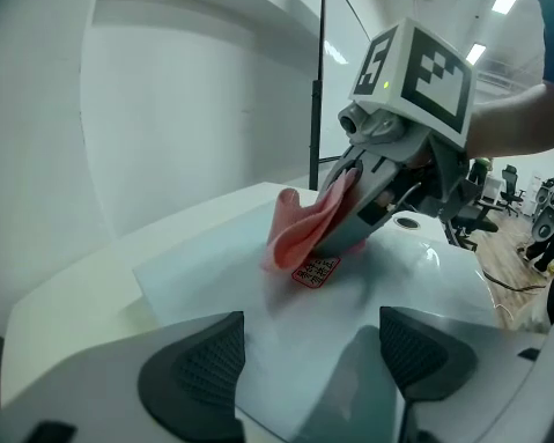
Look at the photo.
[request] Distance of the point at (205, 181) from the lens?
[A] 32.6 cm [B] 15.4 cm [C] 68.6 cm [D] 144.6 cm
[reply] [C]
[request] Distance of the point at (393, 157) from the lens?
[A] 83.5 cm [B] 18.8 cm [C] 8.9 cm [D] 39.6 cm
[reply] [C]
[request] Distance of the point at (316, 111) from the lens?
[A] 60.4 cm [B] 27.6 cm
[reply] [A]
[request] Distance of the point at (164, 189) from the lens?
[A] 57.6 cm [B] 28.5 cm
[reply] [A]
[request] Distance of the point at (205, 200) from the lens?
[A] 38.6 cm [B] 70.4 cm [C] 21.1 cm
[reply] [B]
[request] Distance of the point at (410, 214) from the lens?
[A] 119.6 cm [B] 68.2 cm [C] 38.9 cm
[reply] [C]
